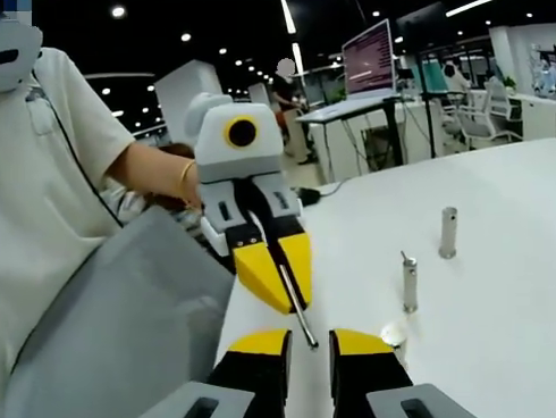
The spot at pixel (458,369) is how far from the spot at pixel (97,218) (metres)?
Approx. 0.431 metres
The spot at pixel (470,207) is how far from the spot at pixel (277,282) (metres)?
Approx. 0.370 metres
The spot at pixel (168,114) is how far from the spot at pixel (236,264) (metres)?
Approx. 4.748 metres
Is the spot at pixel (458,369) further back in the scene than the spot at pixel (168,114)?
No
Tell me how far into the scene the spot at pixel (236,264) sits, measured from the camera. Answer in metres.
Approx. 0.141 metres
